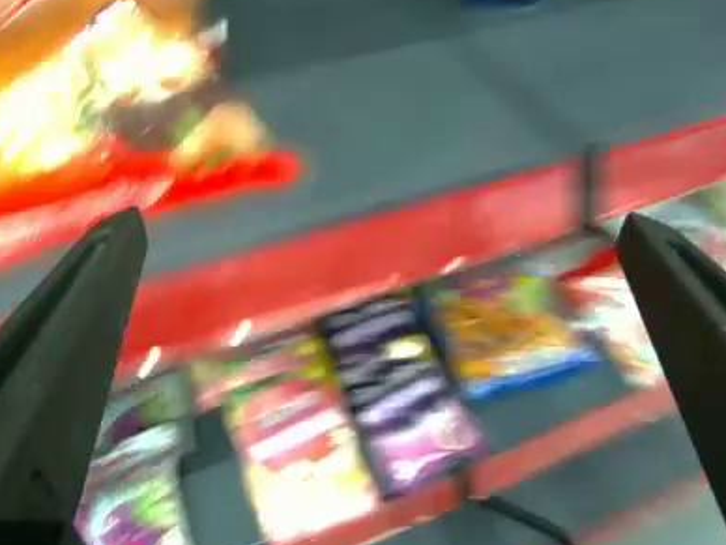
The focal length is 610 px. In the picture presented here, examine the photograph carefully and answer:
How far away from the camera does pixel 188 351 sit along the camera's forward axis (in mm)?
280

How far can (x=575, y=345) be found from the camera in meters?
0.730

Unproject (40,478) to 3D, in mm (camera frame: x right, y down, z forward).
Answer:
(-42, 27, 78)

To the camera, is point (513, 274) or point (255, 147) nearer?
point (255, 147)

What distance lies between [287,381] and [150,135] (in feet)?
1.387

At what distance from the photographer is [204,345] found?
28.2 centimetres

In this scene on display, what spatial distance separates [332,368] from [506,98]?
41.1cm

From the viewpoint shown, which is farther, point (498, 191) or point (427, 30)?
point (427, 30)

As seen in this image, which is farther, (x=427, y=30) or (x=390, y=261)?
(x=427, y=30)

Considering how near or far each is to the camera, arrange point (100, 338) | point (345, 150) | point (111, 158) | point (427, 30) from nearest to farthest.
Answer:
1. point (100, 338)
2. point (111, 158)
3. point (345, 150)
4. point (427, 30)

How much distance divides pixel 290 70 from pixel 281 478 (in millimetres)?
408

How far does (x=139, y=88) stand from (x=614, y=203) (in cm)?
26.2

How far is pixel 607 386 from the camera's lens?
725 mm

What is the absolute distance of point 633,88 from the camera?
15.07 inches

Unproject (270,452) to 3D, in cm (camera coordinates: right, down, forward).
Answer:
(-9.5, 18.3, 62.5)

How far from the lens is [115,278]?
0.347 feet

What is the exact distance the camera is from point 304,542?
1.974 ft

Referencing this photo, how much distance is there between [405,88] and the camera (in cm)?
38.0

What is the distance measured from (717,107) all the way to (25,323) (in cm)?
39.7

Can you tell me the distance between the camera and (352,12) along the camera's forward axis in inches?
17.58

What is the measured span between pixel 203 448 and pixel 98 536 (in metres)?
0.126

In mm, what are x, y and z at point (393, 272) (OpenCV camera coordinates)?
(15, 0, 310)

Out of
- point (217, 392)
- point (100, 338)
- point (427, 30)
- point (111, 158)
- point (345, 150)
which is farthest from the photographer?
point (217, 392)
